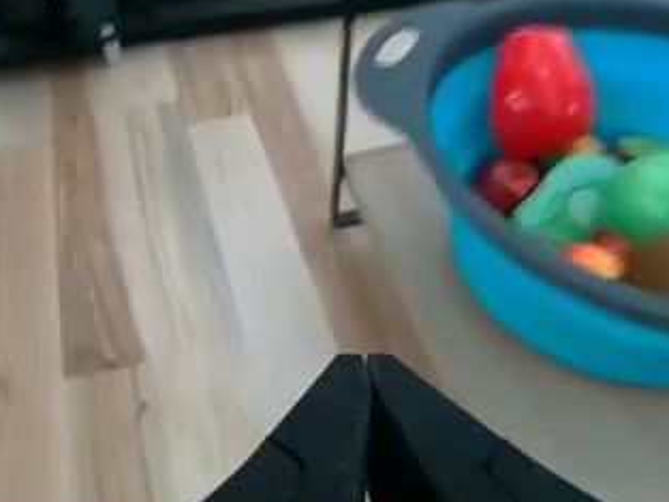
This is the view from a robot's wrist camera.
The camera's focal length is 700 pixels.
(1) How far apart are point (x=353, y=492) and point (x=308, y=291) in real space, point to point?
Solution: 11.9 in
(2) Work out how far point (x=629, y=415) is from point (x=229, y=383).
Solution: 6.7 in
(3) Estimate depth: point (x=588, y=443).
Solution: 10.2 in
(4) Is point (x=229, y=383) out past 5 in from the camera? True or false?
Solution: true
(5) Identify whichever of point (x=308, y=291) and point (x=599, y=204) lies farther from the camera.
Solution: point (x=308, y=291)
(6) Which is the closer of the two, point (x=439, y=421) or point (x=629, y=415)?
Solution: point (x=439, y=421)
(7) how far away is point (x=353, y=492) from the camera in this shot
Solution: 2.5 in
